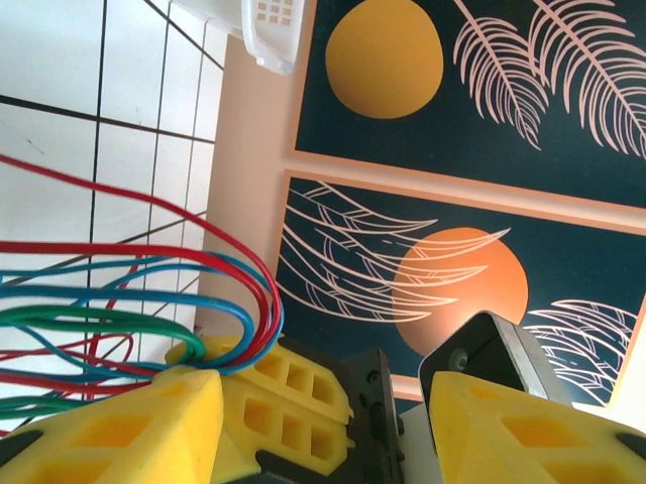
> Measured from the camera, is the spot at pixel (461, 334) farther than the spot at pixel (452, 133)?
No.
> What's the camera's distance to the spot at pixel (68, 95)? Roughly is fine. Write numbers in words.
Twenty-five centimetres.
> Need depth of the spot at pixel (41, 216) from the camera. Roughly is fine. Write numbers in words.
Twenty-four centimetres.
> Tell me how far into the scene the spot at pixel (96, 283) sits, measured from the camera. Roughly is fine. Write numbers in words.
Thirty-two centimetres.
